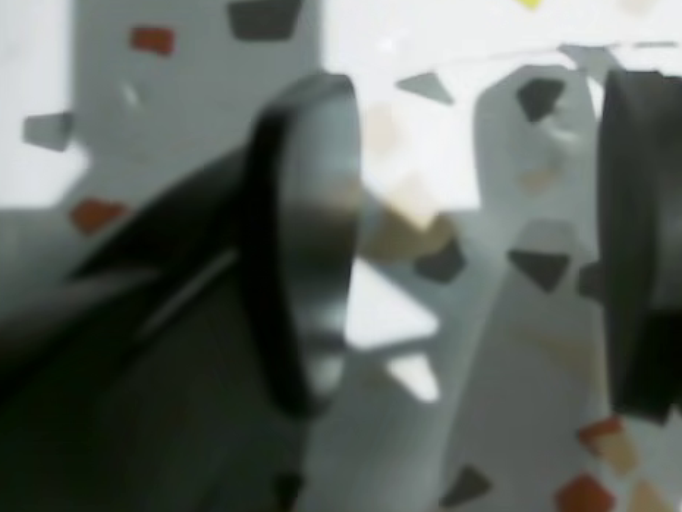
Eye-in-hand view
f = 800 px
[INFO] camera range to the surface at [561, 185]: 0.127 m
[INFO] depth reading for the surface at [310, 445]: 0.136 m
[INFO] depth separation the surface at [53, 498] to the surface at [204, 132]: 0.069 m
